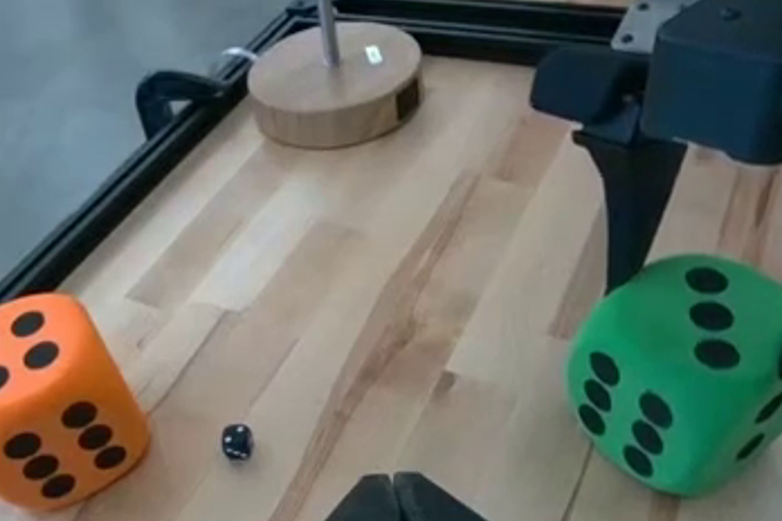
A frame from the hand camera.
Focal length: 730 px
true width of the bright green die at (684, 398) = 0.10 m
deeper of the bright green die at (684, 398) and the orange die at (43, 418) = the orange die
